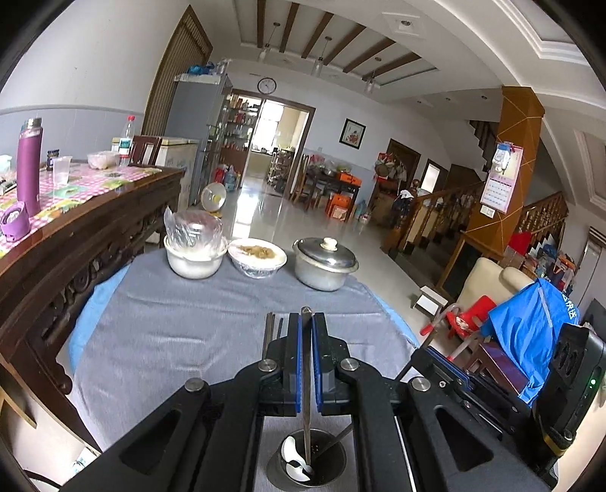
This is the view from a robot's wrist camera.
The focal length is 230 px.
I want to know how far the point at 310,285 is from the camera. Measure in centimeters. That's 70.7 centimeters.
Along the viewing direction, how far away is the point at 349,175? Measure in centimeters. Depth: 404.7 centimeters.
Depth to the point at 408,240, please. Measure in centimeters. It's 321.9 centimeters away.
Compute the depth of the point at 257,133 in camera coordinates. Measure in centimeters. 436.0 centimeters or so.
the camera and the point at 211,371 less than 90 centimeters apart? yes
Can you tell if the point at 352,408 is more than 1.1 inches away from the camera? yes
